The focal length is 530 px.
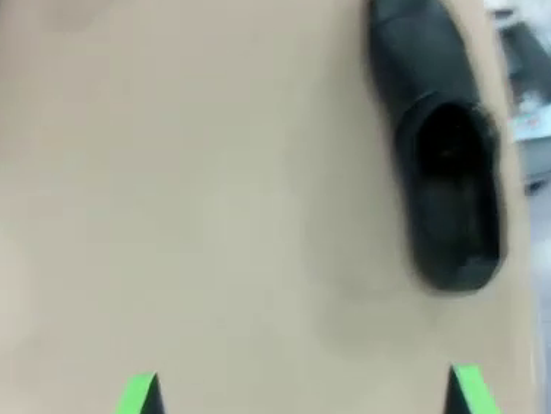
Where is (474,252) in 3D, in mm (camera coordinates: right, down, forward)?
(146, 32, 369)

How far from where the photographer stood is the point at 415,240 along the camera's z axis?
351 mm

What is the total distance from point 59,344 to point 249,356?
17.0 centimetres

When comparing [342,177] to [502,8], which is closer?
[342,177]

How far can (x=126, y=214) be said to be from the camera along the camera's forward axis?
43.7 centimetres

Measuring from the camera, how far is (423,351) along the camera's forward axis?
0.404m

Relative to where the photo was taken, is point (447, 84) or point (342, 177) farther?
point (342, 177)

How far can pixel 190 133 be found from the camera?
17.29 inches

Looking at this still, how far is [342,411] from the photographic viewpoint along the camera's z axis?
40.4cm

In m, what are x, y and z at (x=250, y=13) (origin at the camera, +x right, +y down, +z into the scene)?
(-0.023, -0.170, 0.446)

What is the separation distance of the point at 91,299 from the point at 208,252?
0.111 m

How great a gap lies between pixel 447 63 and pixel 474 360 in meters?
0.237

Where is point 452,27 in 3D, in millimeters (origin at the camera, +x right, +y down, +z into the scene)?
(142, -147, 397)

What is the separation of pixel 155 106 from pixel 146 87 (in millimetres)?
20

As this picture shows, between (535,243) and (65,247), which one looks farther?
(535,243)

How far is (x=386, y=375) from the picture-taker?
404 mm

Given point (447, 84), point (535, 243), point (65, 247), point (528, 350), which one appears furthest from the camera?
point (535, 243)

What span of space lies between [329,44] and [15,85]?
299mm

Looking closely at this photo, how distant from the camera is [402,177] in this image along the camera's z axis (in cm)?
35.2

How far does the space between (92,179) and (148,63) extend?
112mm

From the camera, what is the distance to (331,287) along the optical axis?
415 millimetres

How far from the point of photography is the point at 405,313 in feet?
1.338

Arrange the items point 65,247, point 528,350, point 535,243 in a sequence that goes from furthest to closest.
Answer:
point 535,243, point 65,247, point 528,350
